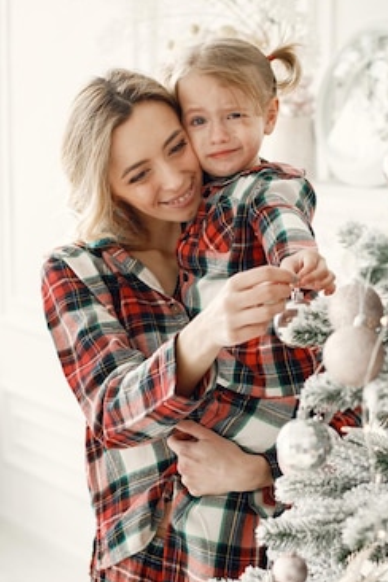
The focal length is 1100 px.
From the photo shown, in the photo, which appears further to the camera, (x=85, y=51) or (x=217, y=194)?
(x=85, y=51)

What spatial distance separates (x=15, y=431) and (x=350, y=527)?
3.34 m

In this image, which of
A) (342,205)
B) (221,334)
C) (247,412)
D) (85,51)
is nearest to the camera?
(221,334)

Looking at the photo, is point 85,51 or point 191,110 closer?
point 191,110

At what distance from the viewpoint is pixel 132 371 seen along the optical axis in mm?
1353

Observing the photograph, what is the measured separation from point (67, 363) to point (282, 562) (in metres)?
0.53

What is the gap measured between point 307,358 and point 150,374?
10.7 inches

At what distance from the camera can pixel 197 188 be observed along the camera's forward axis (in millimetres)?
1626

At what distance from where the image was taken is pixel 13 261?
4.08m

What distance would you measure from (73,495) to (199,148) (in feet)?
7.92

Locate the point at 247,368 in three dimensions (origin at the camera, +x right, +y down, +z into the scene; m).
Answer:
(0.07, 0.11, 1.50)

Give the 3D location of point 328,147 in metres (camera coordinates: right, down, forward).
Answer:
(0.33, -0.36, 2.74)

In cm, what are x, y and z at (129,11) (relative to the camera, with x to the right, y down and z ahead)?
(-19, -84, 337)

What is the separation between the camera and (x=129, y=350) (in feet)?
4.79

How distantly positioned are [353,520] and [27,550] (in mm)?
3128

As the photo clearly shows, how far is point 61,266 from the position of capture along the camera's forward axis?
1.54 metres

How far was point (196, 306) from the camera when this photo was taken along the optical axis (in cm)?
158

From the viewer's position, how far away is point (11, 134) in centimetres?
404

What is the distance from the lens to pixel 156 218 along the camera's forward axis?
1.69m

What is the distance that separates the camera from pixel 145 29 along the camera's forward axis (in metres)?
3.38

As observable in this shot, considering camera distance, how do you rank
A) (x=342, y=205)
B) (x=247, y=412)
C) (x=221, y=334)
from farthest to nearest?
1. (x=342, y=205)
2. (x=247, y=412)
3. (x=221, y=334)

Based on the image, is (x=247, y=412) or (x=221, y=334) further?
(x=247, y=412)

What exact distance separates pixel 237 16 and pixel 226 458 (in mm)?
1539
